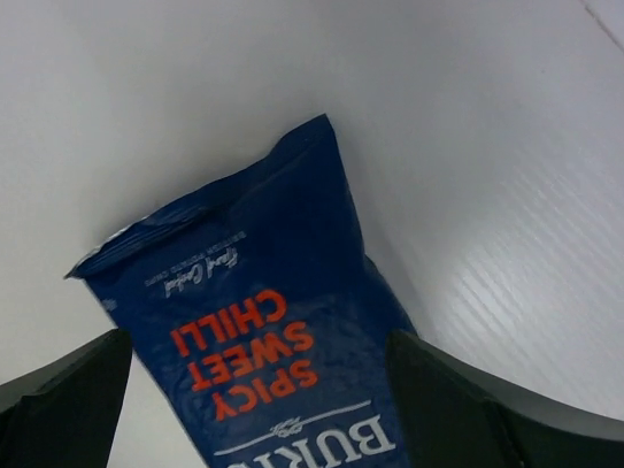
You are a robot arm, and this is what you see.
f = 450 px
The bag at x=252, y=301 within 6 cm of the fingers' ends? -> yes
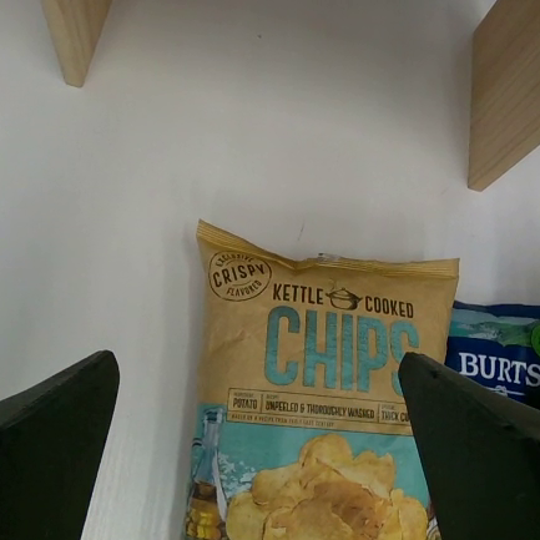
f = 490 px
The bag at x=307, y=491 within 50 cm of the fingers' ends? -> yes
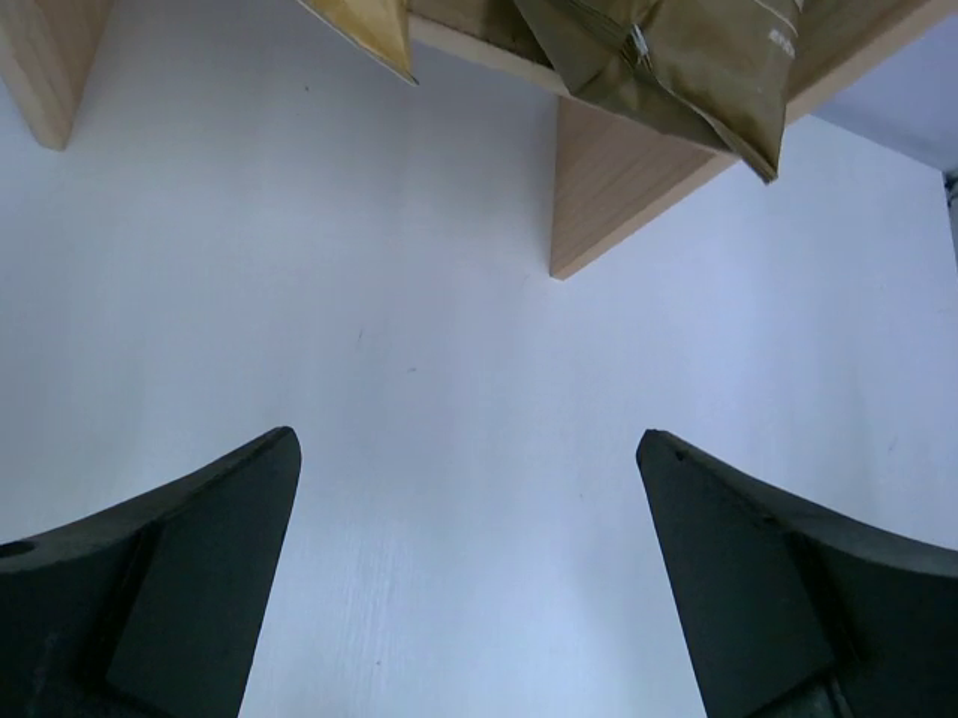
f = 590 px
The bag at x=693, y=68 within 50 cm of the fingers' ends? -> yes
